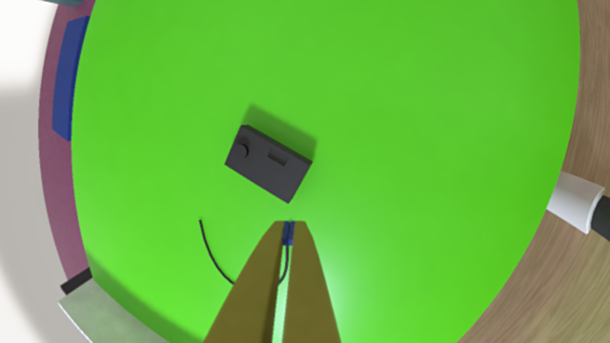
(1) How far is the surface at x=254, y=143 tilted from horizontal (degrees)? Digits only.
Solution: 0
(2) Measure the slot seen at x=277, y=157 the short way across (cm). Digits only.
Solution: 1.0
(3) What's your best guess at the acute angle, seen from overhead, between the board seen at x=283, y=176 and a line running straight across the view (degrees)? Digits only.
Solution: 28
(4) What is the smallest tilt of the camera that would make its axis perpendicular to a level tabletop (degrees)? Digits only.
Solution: 17
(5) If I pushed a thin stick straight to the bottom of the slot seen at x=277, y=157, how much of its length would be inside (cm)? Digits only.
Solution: 0.3
